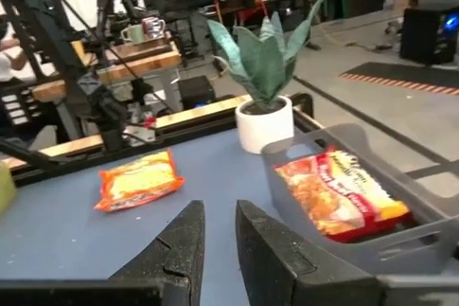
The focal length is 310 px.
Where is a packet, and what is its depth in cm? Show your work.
Location: (143, 180)
Opposite edges: (102, 193), (174, 170)
Size in the image = sqrt((174 - 102)^2 + (193 - 170)^2) = 76 px
Physical size ≈ 12.1 cm
Distance from the camera = focal length * physical size / size in the image = 310 * 12.1 / 76 = 49.4 cm
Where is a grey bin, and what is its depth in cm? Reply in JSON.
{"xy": [414, 250], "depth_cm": 25.5}
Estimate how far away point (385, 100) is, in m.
2.294
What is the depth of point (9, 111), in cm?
158.6
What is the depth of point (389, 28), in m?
3.488
